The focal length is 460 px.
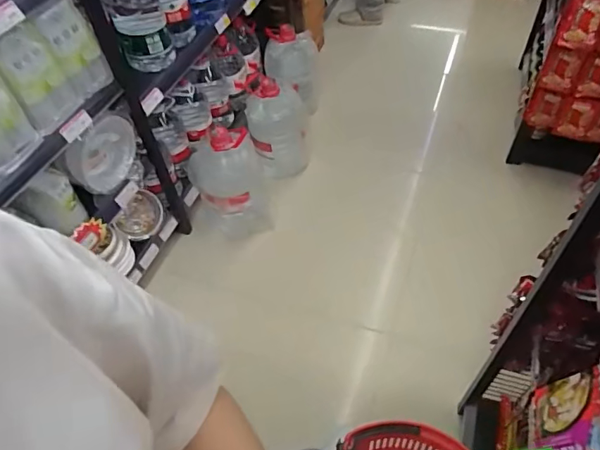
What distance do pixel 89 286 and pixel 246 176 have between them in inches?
57.13

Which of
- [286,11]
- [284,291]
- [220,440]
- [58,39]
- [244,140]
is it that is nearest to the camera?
[220,440]

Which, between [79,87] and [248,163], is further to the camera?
[248,163]

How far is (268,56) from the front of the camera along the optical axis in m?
2.131

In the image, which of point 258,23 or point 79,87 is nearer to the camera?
point 79,87

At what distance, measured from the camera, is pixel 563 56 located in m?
1.539

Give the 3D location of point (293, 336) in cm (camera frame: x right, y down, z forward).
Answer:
(-2.3, 43.5, 181.4)

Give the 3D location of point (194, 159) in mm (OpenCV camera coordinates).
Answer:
(-384, -240, 1721)

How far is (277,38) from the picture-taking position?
2.132m

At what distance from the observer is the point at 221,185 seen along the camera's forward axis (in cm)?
170.0

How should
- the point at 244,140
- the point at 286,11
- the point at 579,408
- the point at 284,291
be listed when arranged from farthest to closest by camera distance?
the point at 286,11
the point at 284,291
the point at 244,140
the point at 579,408

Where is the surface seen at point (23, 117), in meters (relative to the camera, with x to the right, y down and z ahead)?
(-0.644, -0.253, 1.134)

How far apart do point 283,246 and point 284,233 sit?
0.184 feet

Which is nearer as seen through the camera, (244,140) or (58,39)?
(58,39)

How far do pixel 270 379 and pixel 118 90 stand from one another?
112.5 cm

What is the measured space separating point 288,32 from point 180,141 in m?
0.723

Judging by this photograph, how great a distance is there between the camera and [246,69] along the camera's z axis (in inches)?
86.95

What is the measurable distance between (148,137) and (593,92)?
1.587 m

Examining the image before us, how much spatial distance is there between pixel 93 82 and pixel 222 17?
0.686 metres

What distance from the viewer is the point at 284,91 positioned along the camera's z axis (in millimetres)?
1937

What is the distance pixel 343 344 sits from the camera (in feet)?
5.849

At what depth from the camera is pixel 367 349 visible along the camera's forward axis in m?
1.751

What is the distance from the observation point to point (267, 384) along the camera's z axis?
175.3 cm
